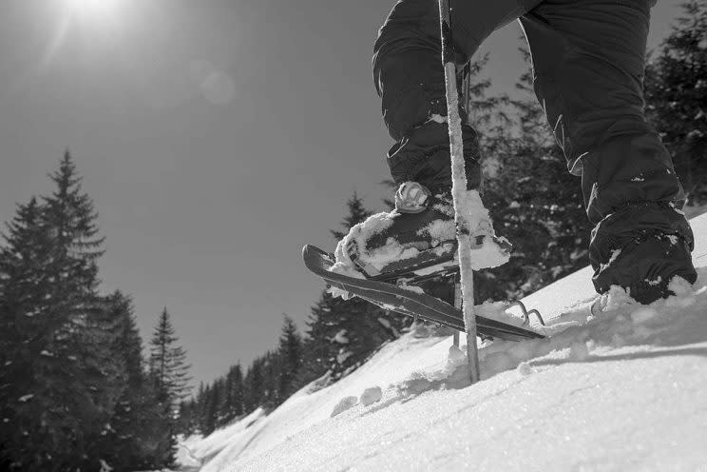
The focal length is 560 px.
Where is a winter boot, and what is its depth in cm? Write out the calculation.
Pixel: (417, 237)
Edge pixels: (337, 248), (491, 227)
Apparent span = sqrt((491 - 337)**2 + (248 - 227)**2) = 155 px
True span ~ 29.0 cm
Depth = focal length * true span / apparent span = 560 * 29.0 / 155 = 104.8 cm
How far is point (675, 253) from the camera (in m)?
0.916
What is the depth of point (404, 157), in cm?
107.0
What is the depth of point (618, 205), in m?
0.981
